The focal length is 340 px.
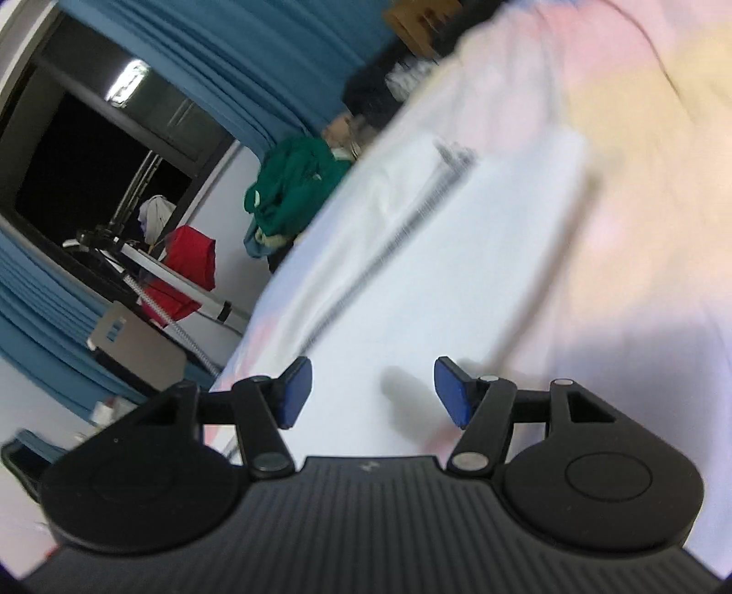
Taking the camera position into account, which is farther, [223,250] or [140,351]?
[223,250]

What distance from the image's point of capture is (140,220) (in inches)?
77.27

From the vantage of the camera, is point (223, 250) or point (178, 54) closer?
point (178, 54)

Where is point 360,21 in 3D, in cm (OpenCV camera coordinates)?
(-5.4, -143.4, 141.5)

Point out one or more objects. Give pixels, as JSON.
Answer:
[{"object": "printed band", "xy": [389, 247]}]

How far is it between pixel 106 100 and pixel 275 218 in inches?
53.88

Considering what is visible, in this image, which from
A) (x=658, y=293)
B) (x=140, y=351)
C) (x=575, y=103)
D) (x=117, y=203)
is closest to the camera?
(x=658, y=293)

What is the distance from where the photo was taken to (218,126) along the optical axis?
1556mm

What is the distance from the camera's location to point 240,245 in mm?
1685

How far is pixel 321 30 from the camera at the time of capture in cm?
135.4

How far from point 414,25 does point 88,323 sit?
7.686 feet

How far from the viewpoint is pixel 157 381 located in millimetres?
955

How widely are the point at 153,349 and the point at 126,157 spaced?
3.944 ft

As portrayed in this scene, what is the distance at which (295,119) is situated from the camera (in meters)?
1.503

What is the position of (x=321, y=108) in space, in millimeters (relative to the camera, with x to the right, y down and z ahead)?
(-249, -903, 1540)

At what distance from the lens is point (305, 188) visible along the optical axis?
1.170 m

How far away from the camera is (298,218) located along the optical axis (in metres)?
1.181

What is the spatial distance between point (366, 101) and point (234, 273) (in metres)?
1.106
